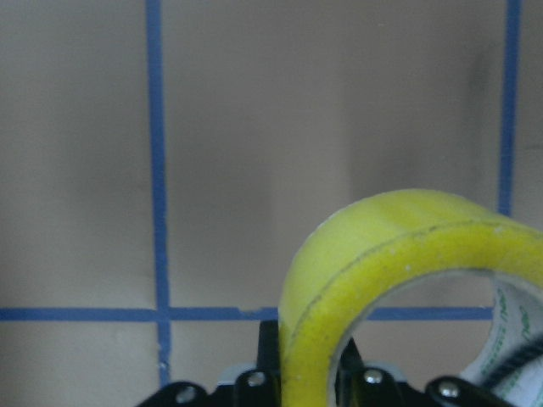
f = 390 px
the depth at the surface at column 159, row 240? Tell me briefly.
Maybe 0.280 m.
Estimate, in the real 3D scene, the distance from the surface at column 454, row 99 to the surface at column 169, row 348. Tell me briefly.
approx 0.268 m
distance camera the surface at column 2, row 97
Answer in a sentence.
It's about 0.268 m away.
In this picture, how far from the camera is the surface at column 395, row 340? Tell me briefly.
Around 0.290 m.
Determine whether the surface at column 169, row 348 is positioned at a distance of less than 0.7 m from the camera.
yes
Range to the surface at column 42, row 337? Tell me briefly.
Somewhere near 0.287 m.
